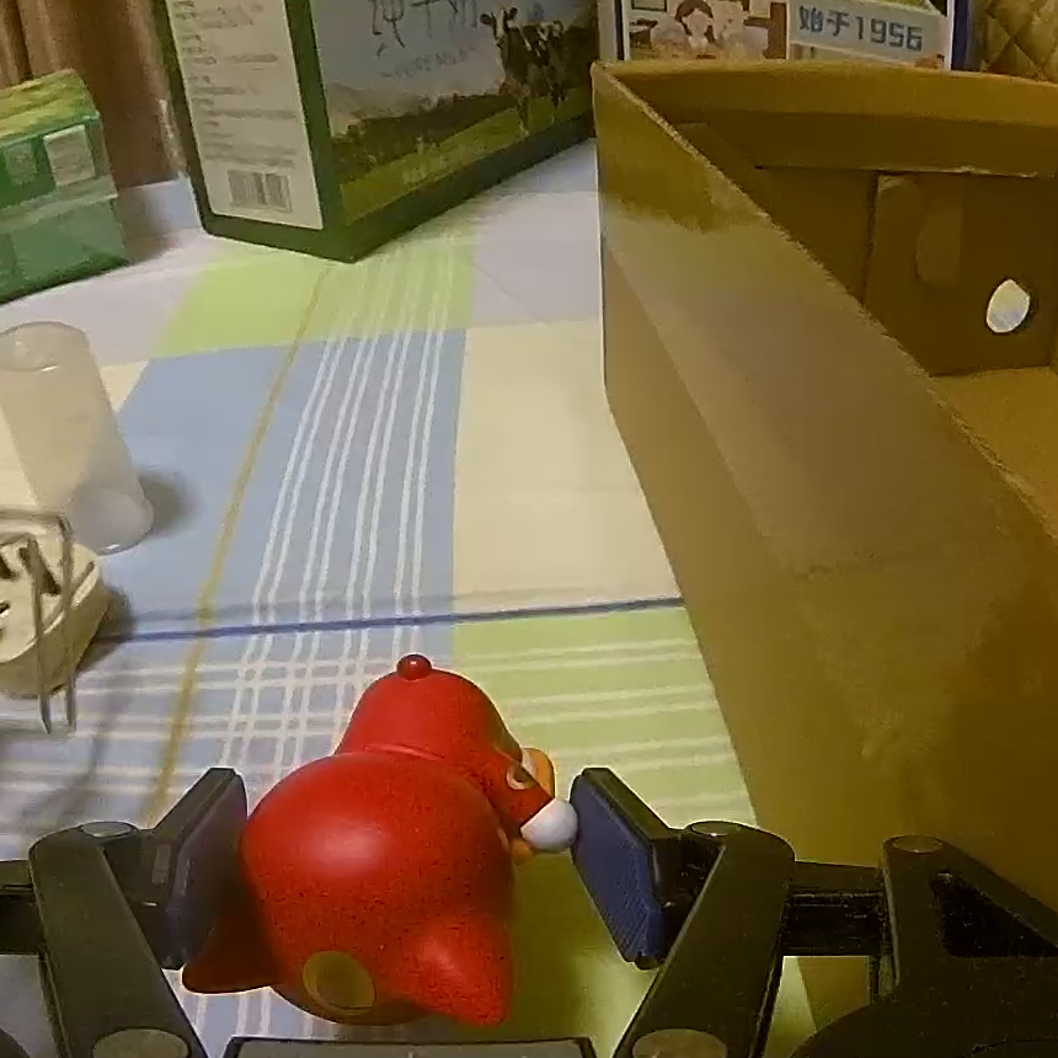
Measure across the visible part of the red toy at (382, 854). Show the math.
Physical size ≈ 3.7 cm
Edges: (259, 803), (509, 907)
Apparent size = √((509 - 259)² + (907 - 803)²) = 271 px
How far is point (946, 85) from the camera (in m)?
0.25
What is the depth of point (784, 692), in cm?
17.2
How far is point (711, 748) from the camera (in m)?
0.22
